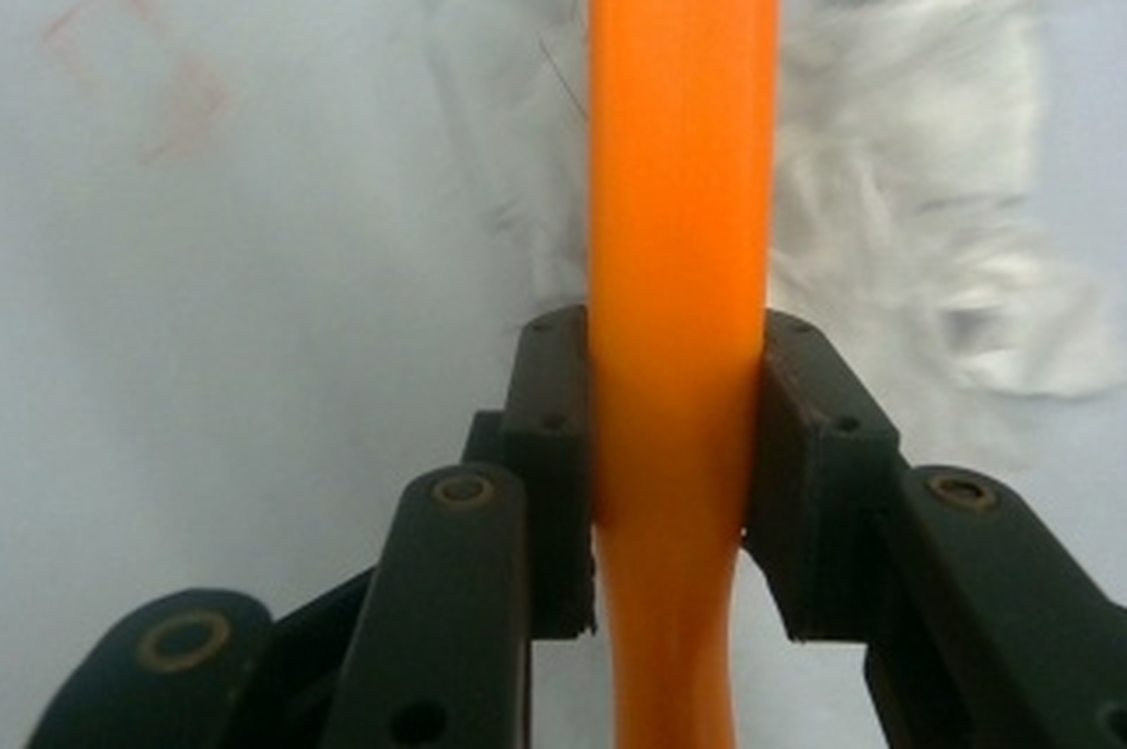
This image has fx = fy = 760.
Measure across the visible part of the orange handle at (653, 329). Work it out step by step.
Real span ≈ 2.0 cm
Endpoints: (593, 329), (761, 329)
Apparent span = 761 − 593 = 168 px
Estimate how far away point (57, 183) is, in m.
0.18
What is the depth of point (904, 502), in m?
0.07
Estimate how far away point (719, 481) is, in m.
0.09
